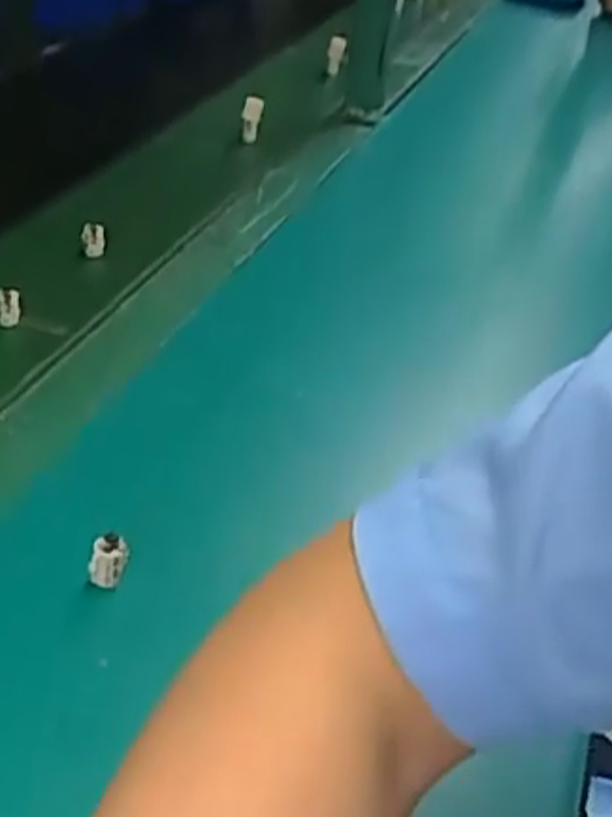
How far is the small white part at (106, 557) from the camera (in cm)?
50.9
